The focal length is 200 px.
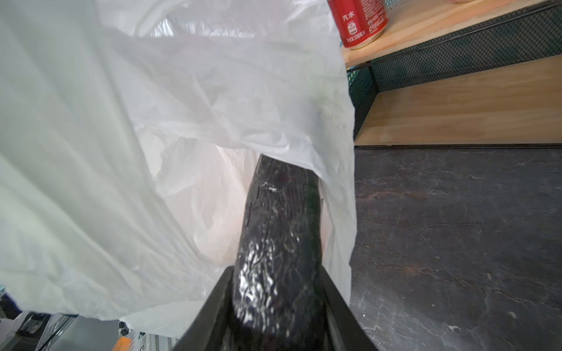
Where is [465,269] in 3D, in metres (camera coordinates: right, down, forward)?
(0.200, 0.101, 0.208)

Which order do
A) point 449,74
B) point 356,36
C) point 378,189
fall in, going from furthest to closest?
point 449,74 → point 378,189 → point 356,36

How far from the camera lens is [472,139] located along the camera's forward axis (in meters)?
0.273

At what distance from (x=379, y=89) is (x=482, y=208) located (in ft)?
1.018

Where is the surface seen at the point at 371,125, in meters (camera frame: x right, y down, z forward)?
(0.197, -0.084, 0.409)

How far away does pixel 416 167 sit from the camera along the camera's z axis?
1.015 ft

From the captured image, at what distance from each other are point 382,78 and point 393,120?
11.6cm

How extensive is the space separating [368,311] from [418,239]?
0.103m

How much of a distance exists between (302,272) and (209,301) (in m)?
0.030

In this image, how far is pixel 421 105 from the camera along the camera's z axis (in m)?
0.362

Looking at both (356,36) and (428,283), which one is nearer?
(428,283)

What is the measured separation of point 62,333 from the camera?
0.660m

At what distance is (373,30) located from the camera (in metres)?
0.268

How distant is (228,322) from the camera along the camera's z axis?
0.204 feet

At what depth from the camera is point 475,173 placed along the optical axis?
25.7 centimetres

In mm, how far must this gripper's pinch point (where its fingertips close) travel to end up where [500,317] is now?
231

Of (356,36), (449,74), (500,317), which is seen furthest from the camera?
(449,74)

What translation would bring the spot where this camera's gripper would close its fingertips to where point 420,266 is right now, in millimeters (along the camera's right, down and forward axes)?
(171, 58, 137)

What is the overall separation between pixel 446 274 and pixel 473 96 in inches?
10.49

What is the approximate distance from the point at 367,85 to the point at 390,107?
2.90 inches

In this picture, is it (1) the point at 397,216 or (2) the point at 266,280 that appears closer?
(2) the point at 266,280

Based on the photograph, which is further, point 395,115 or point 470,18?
point 395,115

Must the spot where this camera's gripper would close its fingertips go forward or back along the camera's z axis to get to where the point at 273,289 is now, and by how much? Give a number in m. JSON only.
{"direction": "back", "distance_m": 0.034}

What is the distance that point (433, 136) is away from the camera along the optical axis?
1.023ft

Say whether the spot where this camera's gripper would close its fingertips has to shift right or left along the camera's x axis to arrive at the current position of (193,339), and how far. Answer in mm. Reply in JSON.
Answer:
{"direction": "left", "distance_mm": 20}

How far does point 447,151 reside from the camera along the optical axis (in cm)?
29.6

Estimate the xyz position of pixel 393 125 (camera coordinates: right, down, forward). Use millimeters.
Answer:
(222, -76, 372)
